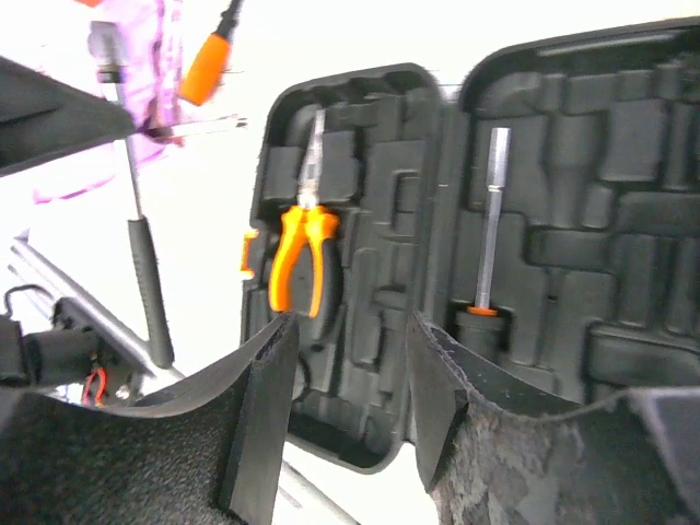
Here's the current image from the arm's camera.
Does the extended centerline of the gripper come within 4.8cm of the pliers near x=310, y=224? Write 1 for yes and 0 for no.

0

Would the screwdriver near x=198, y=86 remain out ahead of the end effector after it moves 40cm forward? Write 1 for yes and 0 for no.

0

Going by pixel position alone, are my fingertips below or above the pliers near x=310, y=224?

below

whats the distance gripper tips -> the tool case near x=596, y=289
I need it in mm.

131mm

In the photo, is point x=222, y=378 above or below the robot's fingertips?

below

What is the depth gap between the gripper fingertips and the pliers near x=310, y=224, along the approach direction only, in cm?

13.4cm

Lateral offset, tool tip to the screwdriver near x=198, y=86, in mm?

142mm to the left

